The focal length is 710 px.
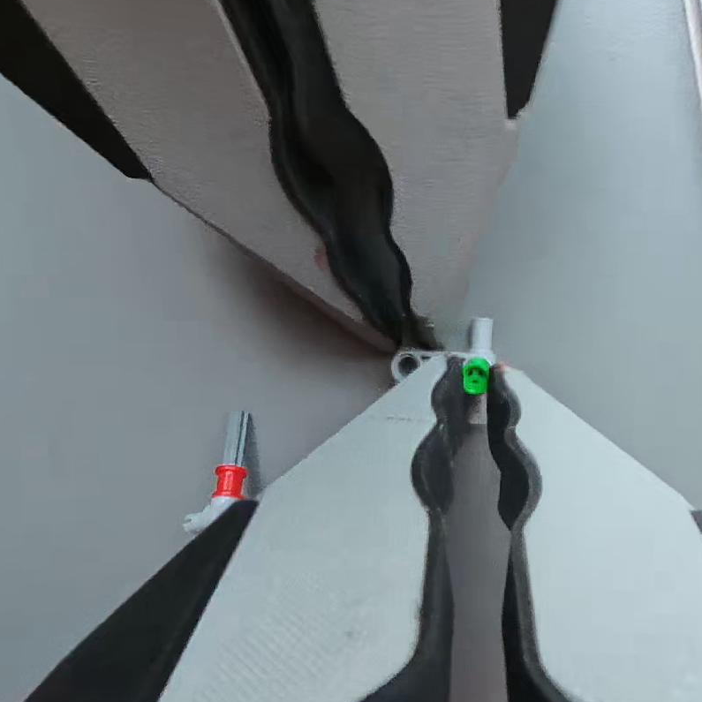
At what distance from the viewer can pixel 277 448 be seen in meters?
0.186

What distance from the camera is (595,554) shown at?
0.081m

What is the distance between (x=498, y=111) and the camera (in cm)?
11.0

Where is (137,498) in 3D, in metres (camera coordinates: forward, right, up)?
(0.203, -0.055, -0.042)

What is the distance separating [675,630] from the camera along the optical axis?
0.069 m

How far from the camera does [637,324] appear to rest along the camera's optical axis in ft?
0.494

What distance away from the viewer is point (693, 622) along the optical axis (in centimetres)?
7.0

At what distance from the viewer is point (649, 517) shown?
8.6cm

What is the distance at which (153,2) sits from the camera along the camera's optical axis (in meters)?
0.105
